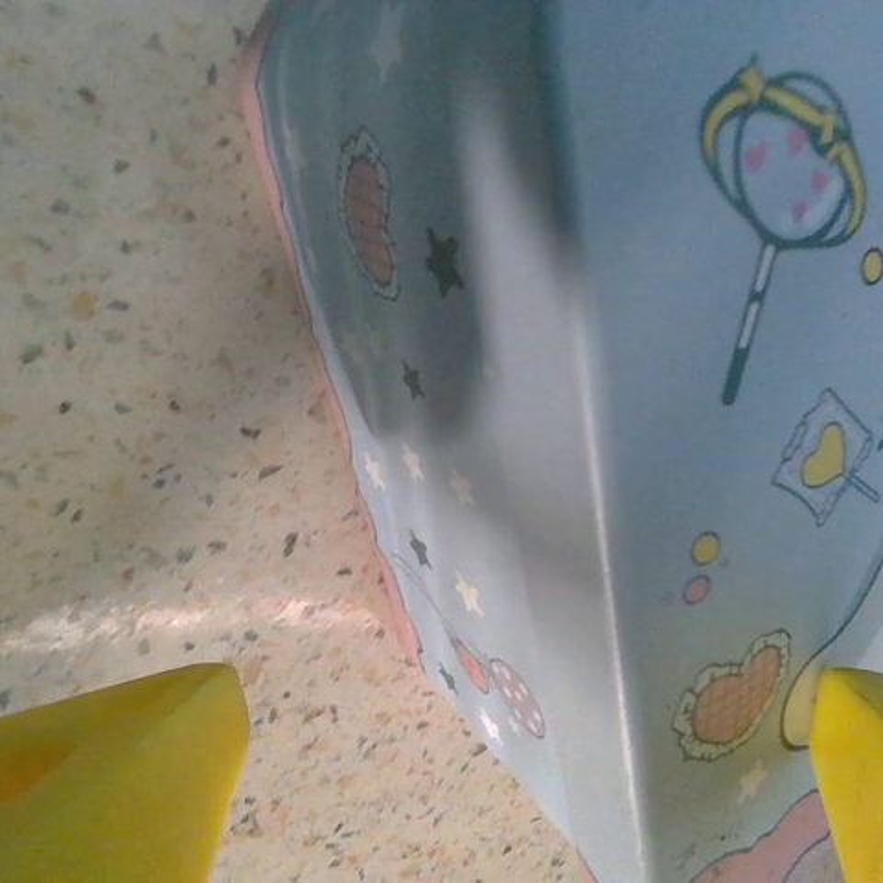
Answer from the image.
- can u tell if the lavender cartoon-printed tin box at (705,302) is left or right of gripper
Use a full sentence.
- Relative to the gripper, the lavender cartoon-printed tin box at (705,302) is on the right.
